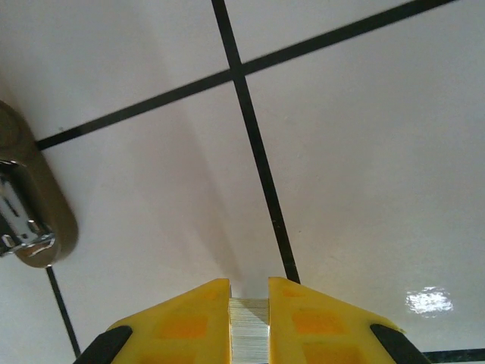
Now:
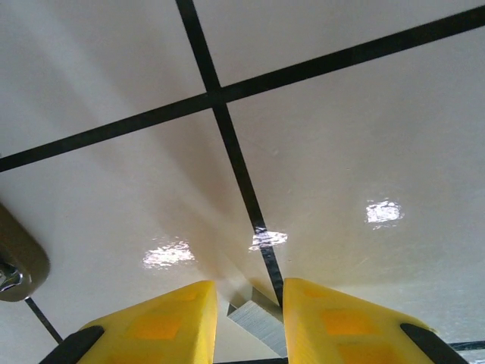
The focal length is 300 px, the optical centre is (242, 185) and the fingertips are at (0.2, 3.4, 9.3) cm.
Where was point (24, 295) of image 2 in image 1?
[49, 261]
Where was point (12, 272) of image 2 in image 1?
[46, 234]
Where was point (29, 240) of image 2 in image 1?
[66, 207]
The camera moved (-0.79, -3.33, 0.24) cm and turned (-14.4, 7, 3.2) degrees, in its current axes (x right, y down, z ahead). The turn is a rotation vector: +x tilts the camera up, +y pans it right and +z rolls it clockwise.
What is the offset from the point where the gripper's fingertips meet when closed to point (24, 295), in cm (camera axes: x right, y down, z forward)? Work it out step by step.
In image 1: (49, 261)
Lens distortion: small
Without the rotation = (49, 261) rotated by (14.4, -7, -3.2) degrees = (4, 199)
Parallax in y = 199 − 295 = -96 px
Pixels from centre = 199 − 185 = 14 px
Depth = (focal length × move down − pixels from centre × move ahead) ÷ parallax = (300 × (-3.33) − 14 × 0.24) ÷ (-96) = (-999 − 3.36) ÷ (-96) = -1002.36 ÷ (-96) = 10.4 cm
Right of the camera = (x − centre x) × depth ÷ focal length = (24 − 242) × 10.4 ÷ 300 = -7.6 cm
Down from the camera = (y − centre y) × depth ÷ focal length = (295 − 185) × 10.4 ÷ 300 = 3.8 cm
From the fingertips = (right, down, depth) − fingertips = (-7.6, 3.8, 10.4) − (0.2, 3.4, 9.3) = (-7.8, 0.4, 1.1) cm
Between the fingers? no
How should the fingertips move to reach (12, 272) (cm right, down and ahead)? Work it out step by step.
In image 1: (46, 234)
Lens distortion: small
Without the rotation = (46, 234) rotated by (14.4, -7, -3.2) degrees = (-6, 172)
Parallax in y = 172 − 272 = -100 px
Pixels from centre = 172 − 185 = -13 px
Depth = (focal length × move down − pixels from centre × move ahead) ÷ parallax = (300 × (-3.33) − (-13) × 0.24) ÷ (-100) = (-999 − (-3.12)) ÷ (-100) = -995.88 ÷ (-100) = 10.0 cm
Right of the camera = (x − centre x) × depth ÷ focal length = (12 − 242) × 10.0 ÷ 300 = -7.7 cm
Down from the camera = (y − centre y) × depth ÷ focal length = (272 − 185) × 10.0 ÷ 300 = 2.9 cm
From the fingertips = (right, down, depth) − fingertips = (-7.7, 2.9, 10.0) − (0.2, 3.4, 9.3) = (-7.9, -0.5, 0.7) cm
Between the fingers? no
